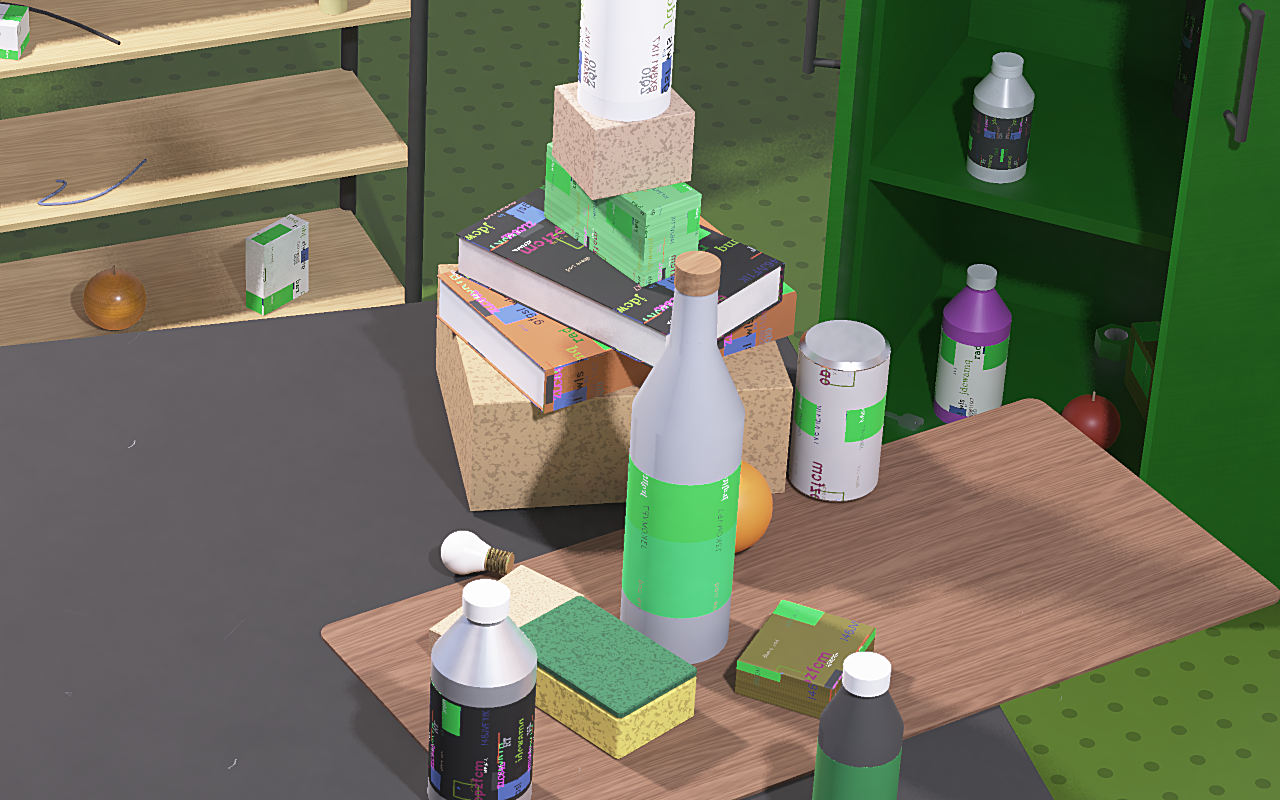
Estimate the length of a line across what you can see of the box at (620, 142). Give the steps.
Real size ≈ 10.1 cm
Opposite edges: (553, 139), (692, 147)
Size in pixels = sqrt((692 - 553)^2 + (147 - 139)^2) = 139 px
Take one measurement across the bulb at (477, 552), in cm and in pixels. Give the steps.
Real size ≈ 5.1 cm
Opposite edges: (441, 552), (513, 553)
Size in pixels = sqrt((513 - 441)^2 + (553 - 552)^2) = 72 px
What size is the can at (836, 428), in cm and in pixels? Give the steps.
Real size ≈ 13.4 cm
Opposite edges: (829, 502), (847, 320)
Size in pixels = sqrt((847 - 829)^2 + (502 - 320)^2) = 183 px
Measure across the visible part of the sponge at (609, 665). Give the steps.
Real size ≈ 8.4 cm
Opposite edges: (570, 728), (633, 628)
Size in pixels = sqrt((633 - 570)^2 + (728 - 628)^2) = 118 px
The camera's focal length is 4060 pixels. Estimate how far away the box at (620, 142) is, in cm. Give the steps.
Depth = focal length * real size / size in pixels = 4060 * 10.1 / 139 = 295.0 cm
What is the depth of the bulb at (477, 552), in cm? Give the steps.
Depth = focal length * real size / size in pixels = 4060 * 5.1 / 72 = 287.6 cm
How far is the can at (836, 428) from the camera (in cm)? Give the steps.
Depth = focal length * real size / size in pixels = 4060 * 13.4 / 183 = 297.3 cm
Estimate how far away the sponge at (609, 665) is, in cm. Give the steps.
Depth = focal length * real size / size in pixels = 4060 * 8.4 / 118 = 289.0 cm
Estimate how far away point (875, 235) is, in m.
4.075
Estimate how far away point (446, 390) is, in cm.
304.0
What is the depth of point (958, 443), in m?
3.046
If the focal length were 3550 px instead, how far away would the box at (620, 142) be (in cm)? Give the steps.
Depth = focal length * real size / size in pixels = 3550 * 10.1 / 139 = 257.9 cm
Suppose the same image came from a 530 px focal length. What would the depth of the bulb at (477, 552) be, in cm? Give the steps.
Depth = focal length * real size / size in pixels = 530 * 5.1 / 72 = 37.5 cm
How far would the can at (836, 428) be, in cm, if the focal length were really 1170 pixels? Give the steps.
Depth = focal length * real size / size in pixels = 1170 * 13.4 / 183 = 85.7 cm
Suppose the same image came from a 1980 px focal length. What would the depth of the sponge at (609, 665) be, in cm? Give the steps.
Depth = focal length * real size / size in pixels = 1980 * 8.4 / 118 = 140.9 cm
